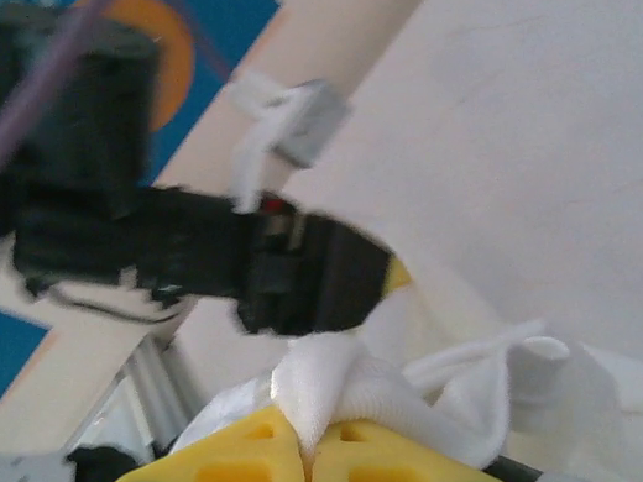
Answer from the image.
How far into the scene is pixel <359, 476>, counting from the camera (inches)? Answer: Estimated at 2.7in.
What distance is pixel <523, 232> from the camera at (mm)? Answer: Somewhere near 399mm.
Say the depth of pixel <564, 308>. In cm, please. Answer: I'd estimate 34.8cm.
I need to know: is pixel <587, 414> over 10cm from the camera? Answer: Yes.
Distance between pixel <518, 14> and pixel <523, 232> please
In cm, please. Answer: Roughly 27.5cm.
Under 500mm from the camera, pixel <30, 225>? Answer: Yes.
